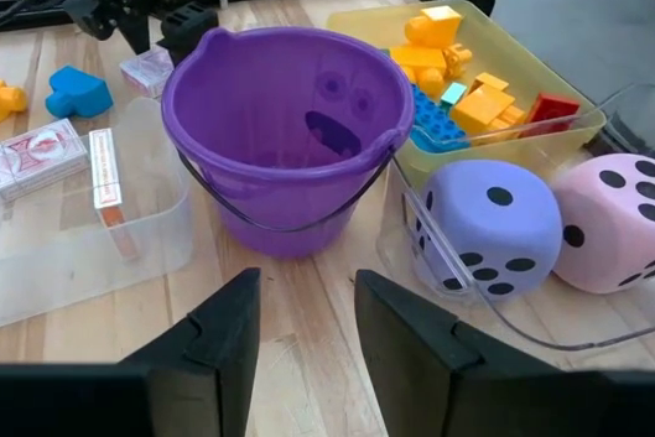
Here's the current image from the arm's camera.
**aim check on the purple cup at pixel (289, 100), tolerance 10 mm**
no

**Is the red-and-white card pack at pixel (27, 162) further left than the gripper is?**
yes

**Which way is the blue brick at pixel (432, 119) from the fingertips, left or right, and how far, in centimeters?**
right by 14.5

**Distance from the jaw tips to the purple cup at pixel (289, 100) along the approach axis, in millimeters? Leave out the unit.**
270

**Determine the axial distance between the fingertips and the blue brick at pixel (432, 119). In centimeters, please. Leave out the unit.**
30.2

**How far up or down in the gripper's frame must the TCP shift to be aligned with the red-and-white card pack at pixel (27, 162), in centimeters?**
down by 3.3

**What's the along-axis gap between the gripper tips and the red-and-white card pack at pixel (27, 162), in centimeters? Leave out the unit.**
28.7

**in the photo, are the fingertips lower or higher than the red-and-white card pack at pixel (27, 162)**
lower

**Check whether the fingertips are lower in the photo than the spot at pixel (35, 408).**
no

